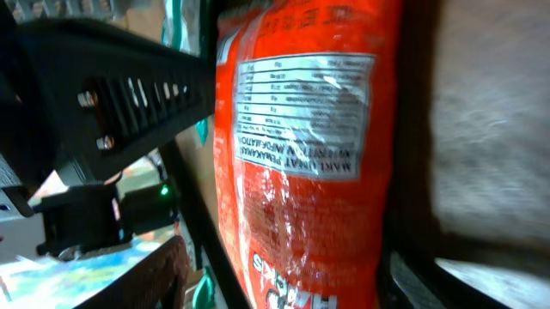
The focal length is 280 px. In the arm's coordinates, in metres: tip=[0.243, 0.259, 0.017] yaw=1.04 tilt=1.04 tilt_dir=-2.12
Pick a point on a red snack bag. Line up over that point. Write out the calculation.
Red snack bag: pixel (306, 78)
Spot straight below the gripper: (271, 255)
Gap right in the image ~ 0.005 m
Gap up in the image ~ 0.059 m
Image right, in the arm's axes = (cos(yaw), sin(yaw)) = (cos(1.04), sin(1.04)) = (0.506, 0.862)
Image up, in the arm's axes = (-sin(yaw), cos(yaw)) = (-0.862, 0.506)
Move = gap right * image right + gap up * image up = 0.005 * (0.506, 0.862) + 0.059 * (-0.862, 0.506) = (-0.048, 0.034) m
Target = tip + move = (0.243, 0.259) + (-0.048, 0.034) = (0.195, 0.293) m
Distance to move = sqrt((-0.048)**2 + 0.034**2) = 0.059 m
Lined up before the move (within 0.02 m)? 0.059 >= 0.02, so no
